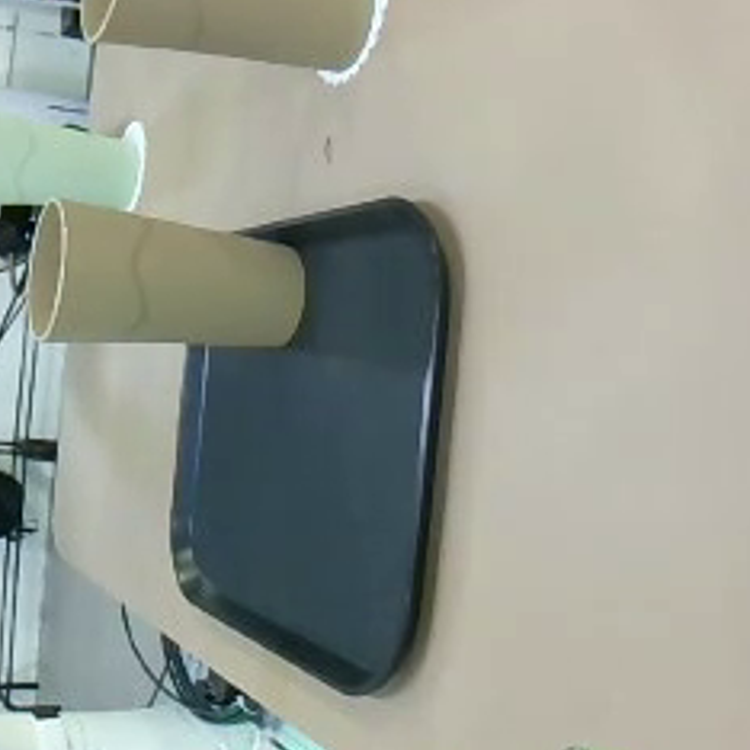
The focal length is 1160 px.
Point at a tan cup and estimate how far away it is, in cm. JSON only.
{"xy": [113, 274], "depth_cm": 64.9}
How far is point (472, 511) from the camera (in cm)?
53.8
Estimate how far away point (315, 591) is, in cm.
67.7
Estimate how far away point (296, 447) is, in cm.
71.0
